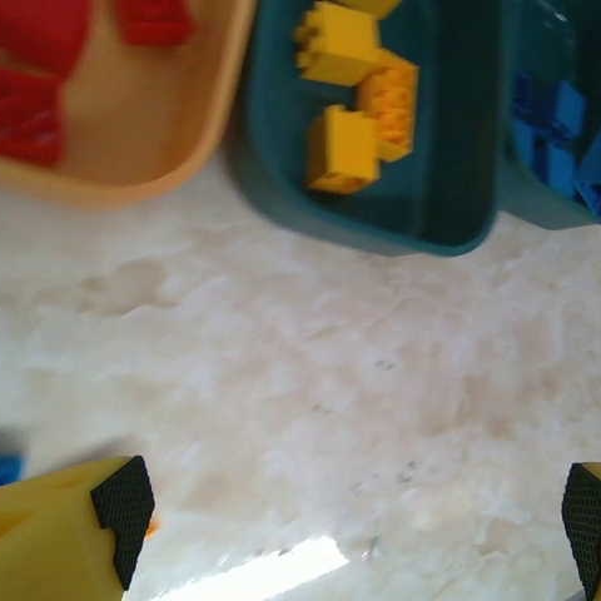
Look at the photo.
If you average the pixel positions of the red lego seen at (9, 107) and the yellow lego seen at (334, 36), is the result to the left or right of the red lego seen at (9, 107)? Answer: right
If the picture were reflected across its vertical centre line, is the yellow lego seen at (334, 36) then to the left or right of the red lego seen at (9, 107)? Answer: left
